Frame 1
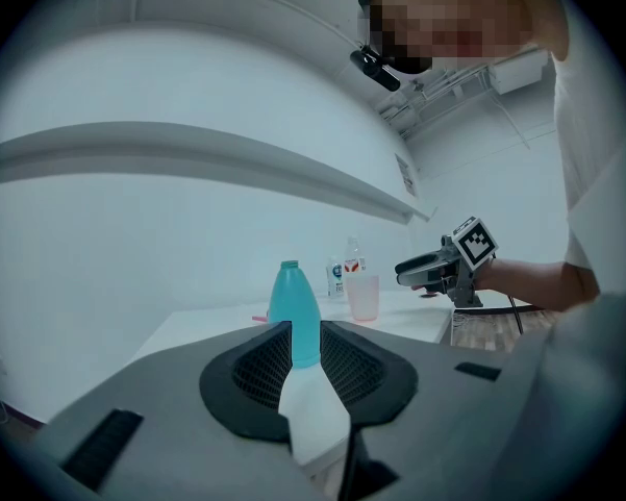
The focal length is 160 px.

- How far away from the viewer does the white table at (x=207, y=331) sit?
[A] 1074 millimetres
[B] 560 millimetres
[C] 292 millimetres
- [C] 292 millimetres
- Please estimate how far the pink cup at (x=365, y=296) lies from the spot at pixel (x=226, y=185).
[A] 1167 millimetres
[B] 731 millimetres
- [B] 731 millimetres
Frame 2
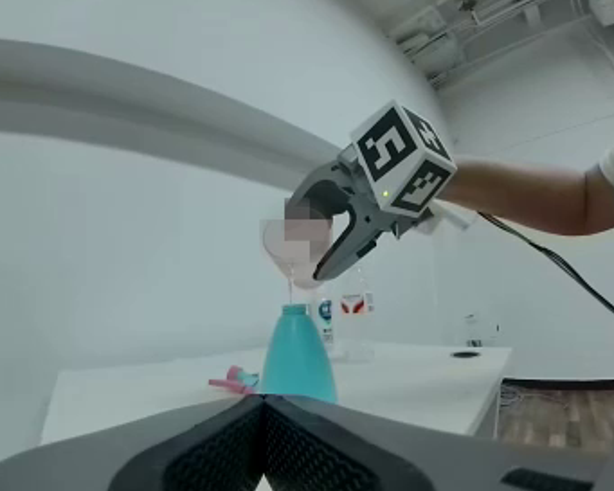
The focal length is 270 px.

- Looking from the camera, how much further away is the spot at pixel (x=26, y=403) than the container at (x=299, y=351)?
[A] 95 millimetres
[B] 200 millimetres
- [A] 95 millimetres
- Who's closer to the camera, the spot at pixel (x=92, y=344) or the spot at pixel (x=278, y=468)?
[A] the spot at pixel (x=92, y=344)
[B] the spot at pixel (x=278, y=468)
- [B] the spot at pixel (x=278, y=468)
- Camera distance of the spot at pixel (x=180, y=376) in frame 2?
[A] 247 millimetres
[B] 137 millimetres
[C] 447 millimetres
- [C] 447 millimetres
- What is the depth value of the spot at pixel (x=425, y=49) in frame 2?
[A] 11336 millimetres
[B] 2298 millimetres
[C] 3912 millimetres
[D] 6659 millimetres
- [B] 2298 millimetres
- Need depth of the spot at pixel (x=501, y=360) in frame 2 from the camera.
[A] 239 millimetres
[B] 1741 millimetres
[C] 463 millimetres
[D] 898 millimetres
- [C] 463 millimetres
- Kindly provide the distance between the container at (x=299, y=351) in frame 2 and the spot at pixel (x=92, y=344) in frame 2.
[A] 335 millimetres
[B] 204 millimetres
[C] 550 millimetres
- [C] 550 millimetres
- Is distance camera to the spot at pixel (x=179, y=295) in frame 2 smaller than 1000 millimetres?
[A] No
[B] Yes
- [B] Yes
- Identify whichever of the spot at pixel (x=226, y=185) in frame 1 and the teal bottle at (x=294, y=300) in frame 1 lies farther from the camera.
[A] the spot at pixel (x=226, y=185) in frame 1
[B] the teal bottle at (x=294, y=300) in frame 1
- [A] the spot at pixel (x=226, y=185) in frame 1
